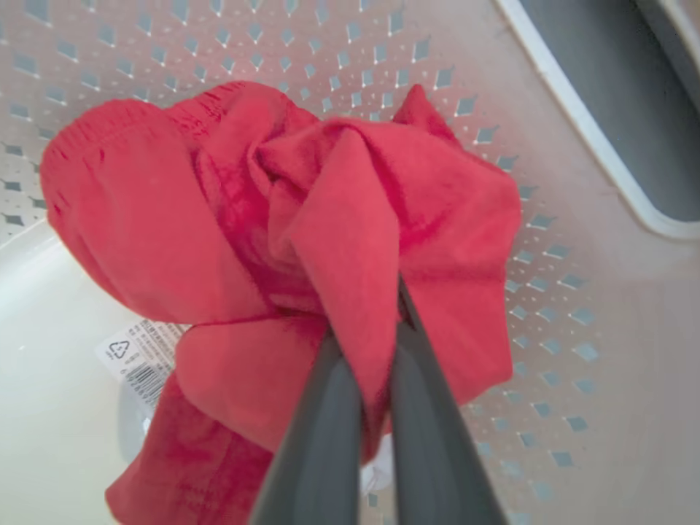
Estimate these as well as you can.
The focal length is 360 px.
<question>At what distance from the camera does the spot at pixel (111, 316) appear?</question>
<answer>about 7.3 in</answer>
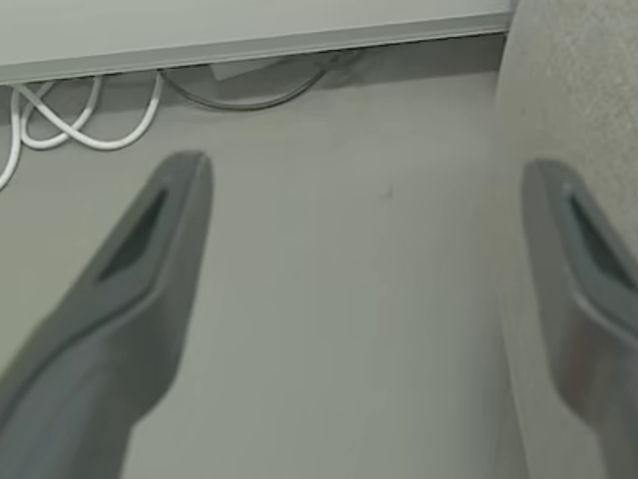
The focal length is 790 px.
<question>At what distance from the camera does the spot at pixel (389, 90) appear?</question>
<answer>about 28.1 in</answer>
